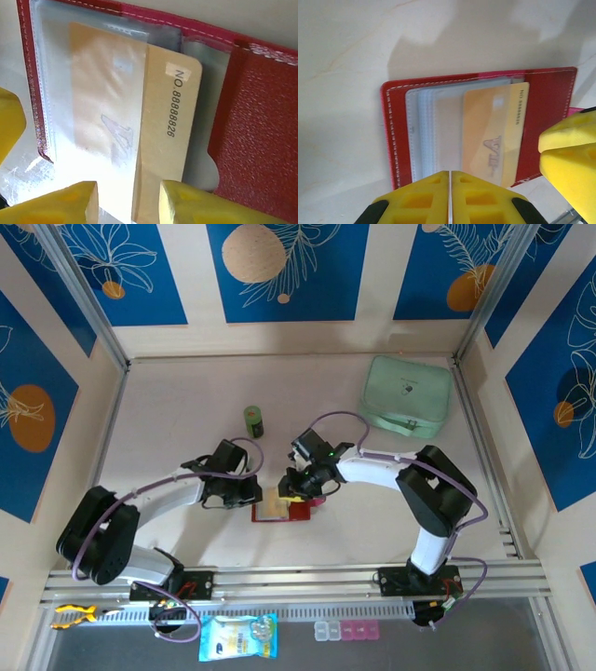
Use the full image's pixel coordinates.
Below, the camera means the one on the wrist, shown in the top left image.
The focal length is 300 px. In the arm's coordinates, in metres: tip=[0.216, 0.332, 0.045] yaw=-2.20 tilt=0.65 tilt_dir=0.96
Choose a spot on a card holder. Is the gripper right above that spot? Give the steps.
Card holder: pixel (293, 135)
Going straight down, the gripper lands at: (165, 159)
Error right in the picture ≈ 0.036 m
Error up in the picture ≈ 0.025 m
Picture right, in the arm's axes = (cos(yaw), sin(yaw)) = (cos(-2.20), sin(-2.20)) = (-0.589, -0.808)
Picture up, in the arm's axes = (-sin(yaw), cos(yaw)) = (0.808, -0.589)
Move = error right · picture right + error up · picture up = 0.036 · (-0.589, -0.808) + 0.025 · (0.808, -0.589) = (-0.001, -0.044) m
Target = tip + move = (0.216, 0.332) + (-0.001, -0.044) = (0.215, 0.288) m
Distance to move = √((-0.001)² + (-0.044)²) = 0.044 m
Lined up (within 0.02 m)? 0.044 ≥ 0.02, so no
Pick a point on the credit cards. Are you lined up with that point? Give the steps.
Credit cards: pixel (171, 123)
Going straight down, the gripper lands at: (165, 159)
Error right in the picture ≈ 0.000 m
Error up in the picture ≈ 0.016 m
Picture right, in the arm's axes = (cos(yaw), sin(yaw)) = (cos(-2.20), sin(-2.20)) = (-0.589, -0.808)
Picture up, in the arm's axes = (-sin(yaw), cos(yaw)) = (0.808, -0.589)
Move = error right · picture right + error up · picture up = 0.000 · (-0.589, -0.808) + 0.016 · (0.808, -0.589) = (0.013, -0.009) m
Target = tip + move = (0.216, 0.332) + (0.013, -0.009) = (0.229, 0.323) m
Distance to move = √(0.013² + (-0.009)²) = 0.016 m
Lined up (within 0.02 m)? 0.016 < 0.02, so yes
